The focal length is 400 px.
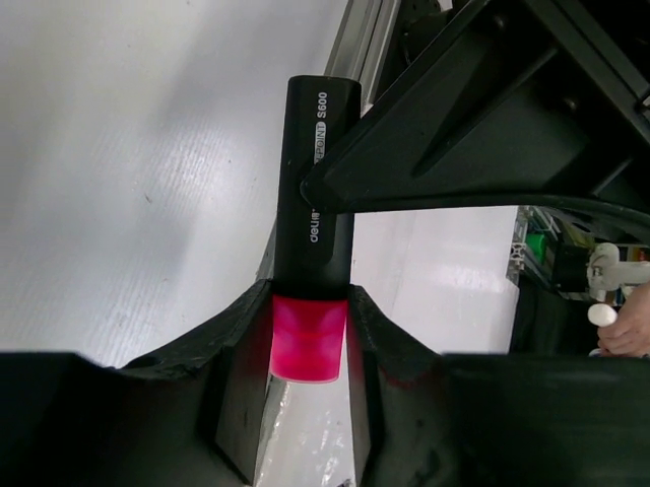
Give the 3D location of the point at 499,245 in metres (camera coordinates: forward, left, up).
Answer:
(0.746, -0.327, 0.004)

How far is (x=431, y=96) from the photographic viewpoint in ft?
0.380

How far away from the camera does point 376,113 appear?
0.386 feet

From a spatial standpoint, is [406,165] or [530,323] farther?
[530,323]

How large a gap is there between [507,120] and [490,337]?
0.698 meters

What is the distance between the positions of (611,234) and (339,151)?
0.366 ft

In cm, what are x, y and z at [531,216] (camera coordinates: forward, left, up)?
(83.4, -43.4, 6.4)

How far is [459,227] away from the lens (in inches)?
24.27

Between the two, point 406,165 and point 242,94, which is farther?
point 242,94

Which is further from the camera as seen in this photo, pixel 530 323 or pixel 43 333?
pixel 530 323

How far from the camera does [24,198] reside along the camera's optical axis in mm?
222

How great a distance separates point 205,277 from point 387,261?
23.8 cm

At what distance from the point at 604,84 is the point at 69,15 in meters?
0.276

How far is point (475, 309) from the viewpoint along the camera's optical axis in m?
0.678

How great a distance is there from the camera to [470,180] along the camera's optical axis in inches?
4.79

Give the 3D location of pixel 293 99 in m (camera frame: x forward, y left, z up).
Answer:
(0.133, 0.011, 0.049)

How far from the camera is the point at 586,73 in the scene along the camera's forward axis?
0.334 ft

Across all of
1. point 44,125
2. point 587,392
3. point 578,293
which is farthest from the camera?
point 578,293

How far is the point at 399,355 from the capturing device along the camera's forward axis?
80 millimetres

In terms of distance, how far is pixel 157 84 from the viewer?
0.896 ft

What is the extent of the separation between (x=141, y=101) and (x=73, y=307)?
140 mm

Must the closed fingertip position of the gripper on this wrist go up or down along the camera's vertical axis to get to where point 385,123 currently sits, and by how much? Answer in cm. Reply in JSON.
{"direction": "up", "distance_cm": 5.3}

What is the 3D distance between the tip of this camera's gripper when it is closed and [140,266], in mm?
171

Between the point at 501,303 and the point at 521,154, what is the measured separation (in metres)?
0.718

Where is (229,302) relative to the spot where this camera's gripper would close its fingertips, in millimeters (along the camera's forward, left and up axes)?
(175, 72, -29)

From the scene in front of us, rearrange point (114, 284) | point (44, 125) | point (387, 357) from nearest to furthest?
point (387, 357), point (44, 125), point (114, 284)

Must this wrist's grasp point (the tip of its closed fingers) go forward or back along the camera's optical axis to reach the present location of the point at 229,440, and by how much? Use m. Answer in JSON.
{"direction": "back", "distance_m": 0.065}
